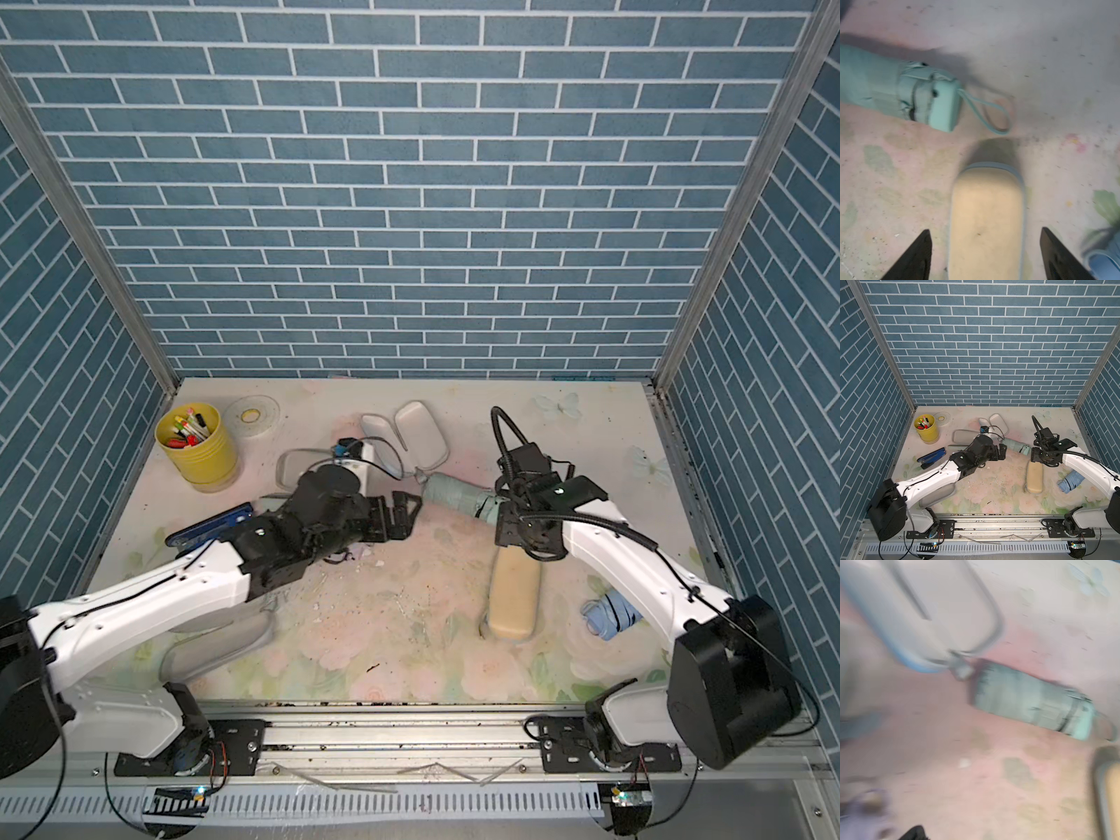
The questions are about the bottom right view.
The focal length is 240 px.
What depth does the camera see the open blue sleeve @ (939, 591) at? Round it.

0.35 meters

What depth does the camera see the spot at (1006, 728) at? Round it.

0.30 meters

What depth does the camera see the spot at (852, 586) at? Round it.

0.32 meters

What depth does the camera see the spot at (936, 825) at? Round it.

0.25 meters

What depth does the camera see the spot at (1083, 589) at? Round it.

0.45 meters

